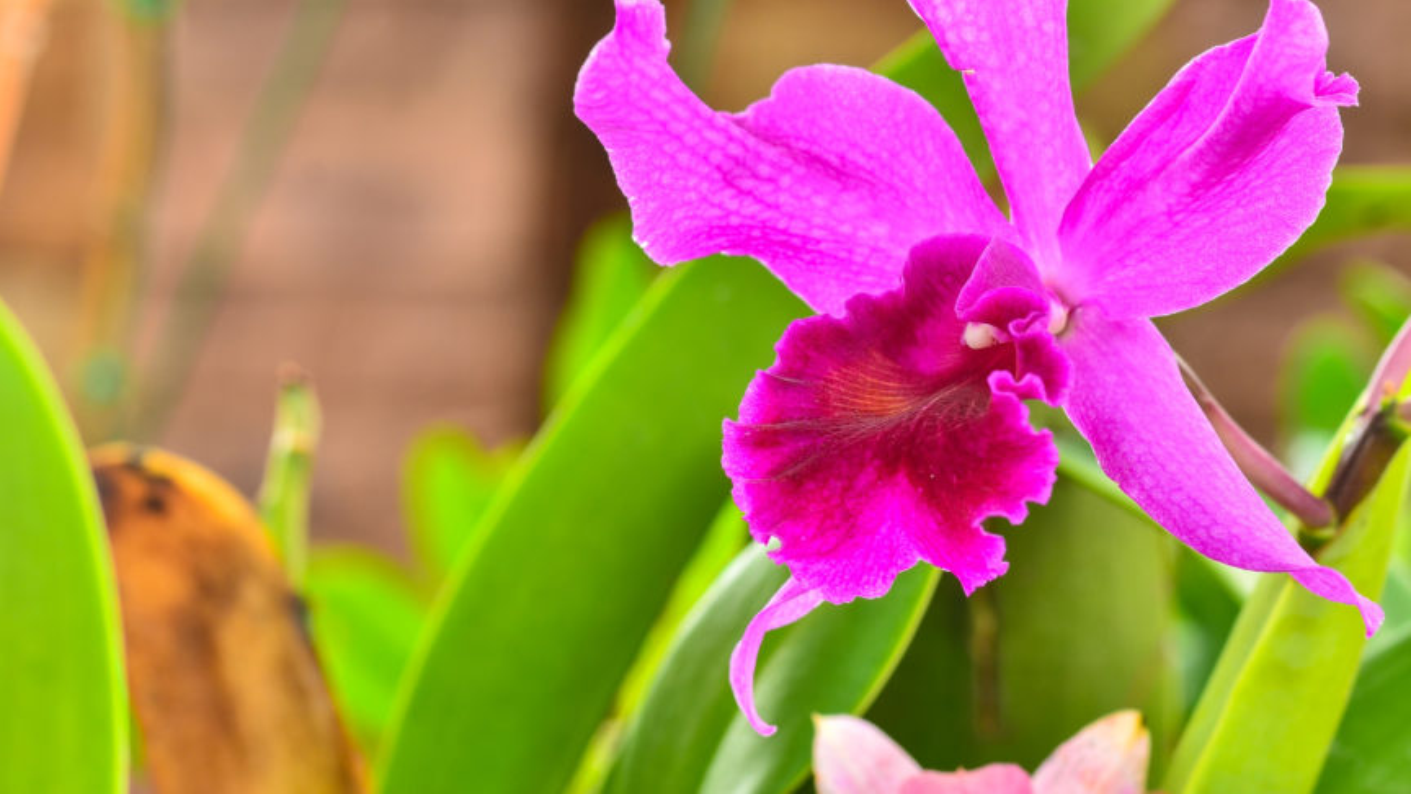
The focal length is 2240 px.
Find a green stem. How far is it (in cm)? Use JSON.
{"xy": [291, 474], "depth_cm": 48.5}
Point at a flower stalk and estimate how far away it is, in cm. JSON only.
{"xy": [1259, 459], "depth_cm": 34.7}
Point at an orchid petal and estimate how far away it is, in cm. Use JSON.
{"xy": [779, 165], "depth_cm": 35.1}
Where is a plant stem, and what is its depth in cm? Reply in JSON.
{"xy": [22, 7], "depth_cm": 60.3}
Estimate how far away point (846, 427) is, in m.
0.345
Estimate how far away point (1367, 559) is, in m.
0.355
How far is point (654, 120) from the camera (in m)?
0.349
